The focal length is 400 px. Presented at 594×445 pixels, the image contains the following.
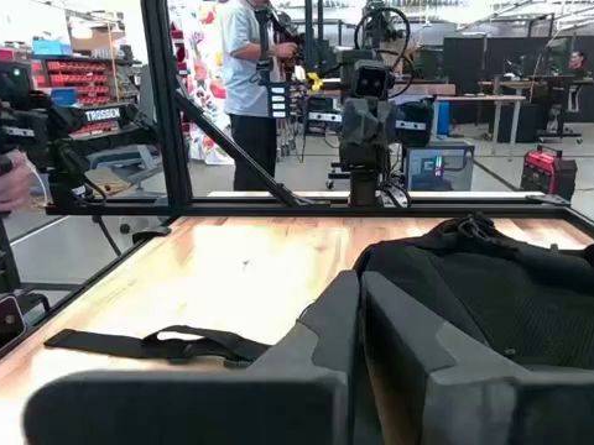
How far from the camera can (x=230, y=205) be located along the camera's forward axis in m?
0.81

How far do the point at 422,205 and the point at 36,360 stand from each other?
0.64 m

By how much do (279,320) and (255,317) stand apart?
0.03 metres

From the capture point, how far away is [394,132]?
57.3cm

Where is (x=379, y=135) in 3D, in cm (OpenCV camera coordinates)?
(11.7, -12.3, 55.8)

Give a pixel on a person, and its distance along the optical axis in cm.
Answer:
(254,74), 232.4 cm

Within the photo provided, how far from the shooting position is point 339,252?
1.999 ft

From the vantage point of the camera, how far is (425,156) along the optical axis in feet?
10.04

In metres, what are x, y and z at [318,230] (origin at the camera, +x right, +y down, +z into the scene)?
(0.040, 0.014, 0.706)

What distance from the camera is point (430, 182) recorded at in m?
3.12

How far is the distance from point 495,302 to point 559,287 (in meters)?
0.06

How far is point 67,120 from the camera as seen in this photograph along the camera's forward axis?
723mm

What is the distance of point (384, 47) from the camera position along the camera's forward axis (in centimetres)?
62.3

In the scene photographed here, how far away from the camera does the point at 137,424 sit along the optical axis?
0.04 metres

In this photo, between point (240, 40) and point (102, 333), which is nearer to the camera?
point (102, 333)

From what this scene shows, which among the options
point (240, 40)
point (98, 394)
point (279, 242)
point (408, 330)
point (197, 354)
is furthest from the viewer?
point (240, 40)

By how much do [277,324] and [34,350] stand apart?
24.4 centimetres

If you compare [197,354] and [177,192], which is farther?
[177,192]
